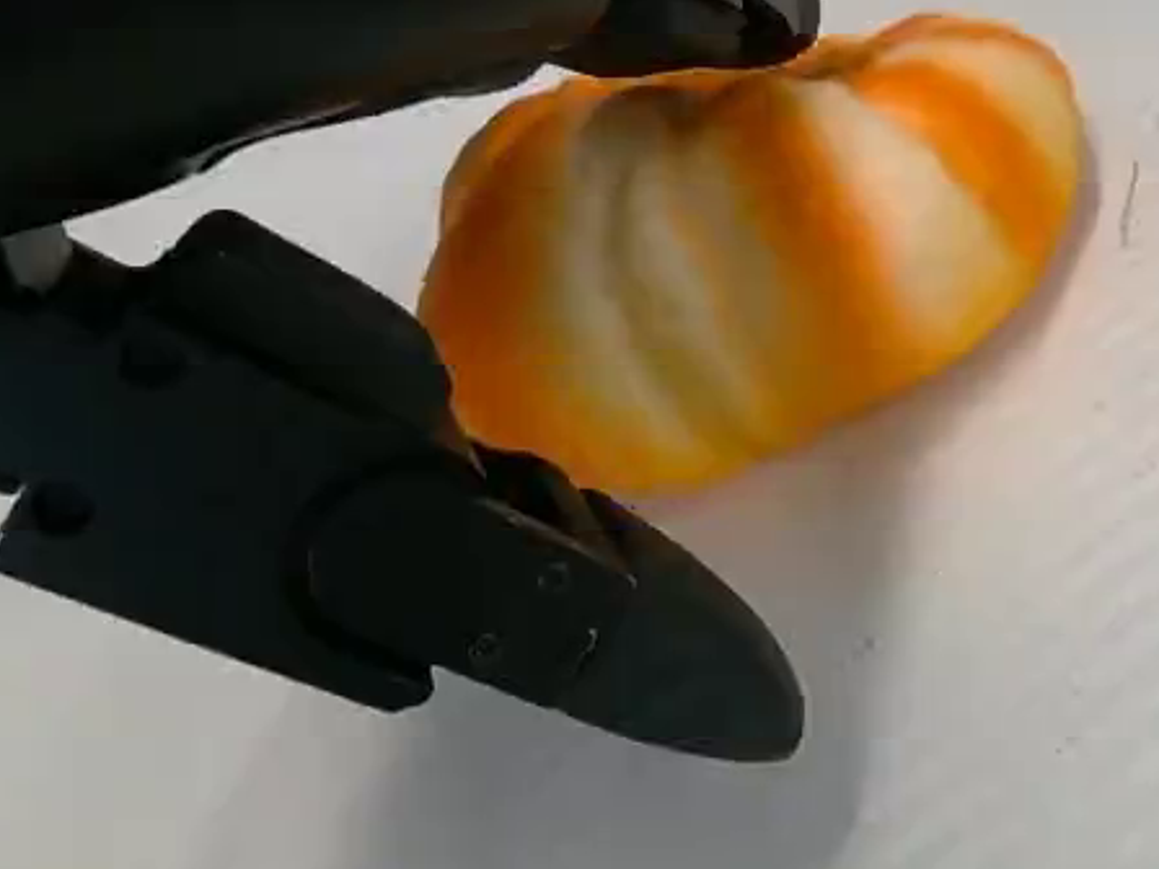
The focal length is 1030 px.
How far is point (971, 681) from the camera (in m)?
0.122
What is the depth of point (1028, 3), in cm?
20.2
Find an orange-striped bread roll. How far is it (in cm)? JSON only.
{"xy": [694, 267], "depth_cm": 14.0}
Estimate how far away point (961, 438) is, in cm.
14.5
